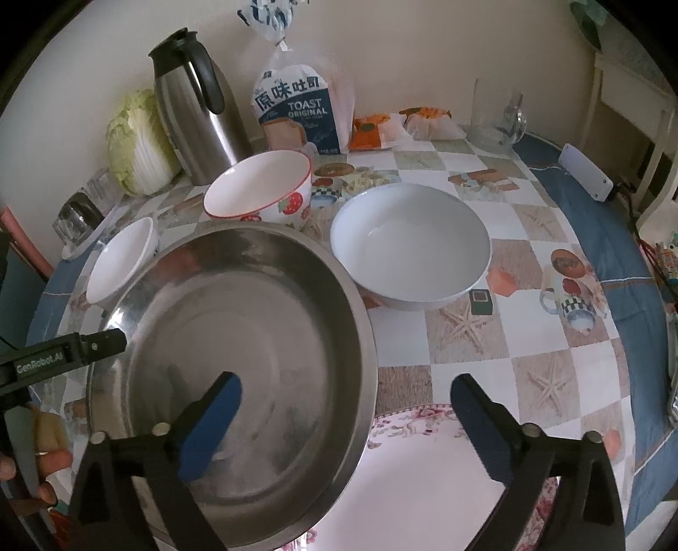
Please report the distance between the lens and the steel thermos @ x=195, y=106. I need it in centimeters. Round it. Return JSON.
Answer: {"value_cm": 26}
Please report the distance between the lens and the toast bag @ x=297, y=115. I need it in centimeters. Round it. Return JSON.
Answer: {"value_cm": 28}
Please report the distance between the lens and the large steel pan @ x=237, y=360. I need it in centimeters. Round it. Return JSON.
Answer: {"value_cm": 17}
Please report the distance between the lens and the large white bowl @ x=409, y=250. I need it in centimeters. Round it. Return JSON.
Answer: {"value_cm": 20}
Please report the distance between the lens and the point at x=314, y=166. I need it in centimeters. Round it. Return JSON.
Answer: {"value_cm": 33}
